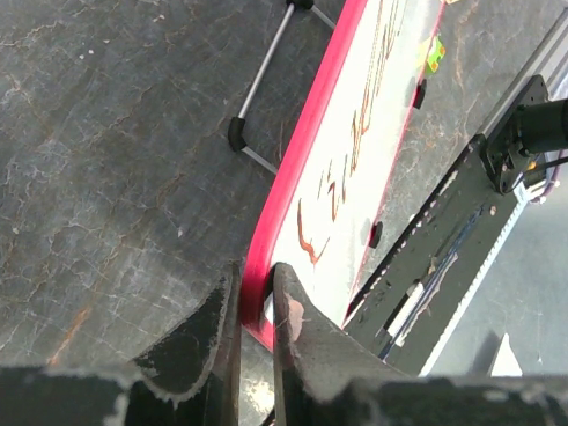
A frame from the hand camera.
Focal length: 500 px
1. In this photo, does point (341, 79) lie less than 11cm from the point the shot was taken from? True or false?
False
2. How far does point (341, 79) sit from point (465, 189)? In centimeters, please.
46.8cm
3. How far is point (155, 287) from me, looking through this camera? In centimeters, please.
33.7cm or so.
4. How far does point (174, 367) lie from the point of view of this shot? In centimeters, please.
Approximately 7.6cm.
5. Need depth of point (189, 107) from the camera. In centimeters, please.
35.8cm, roughly.
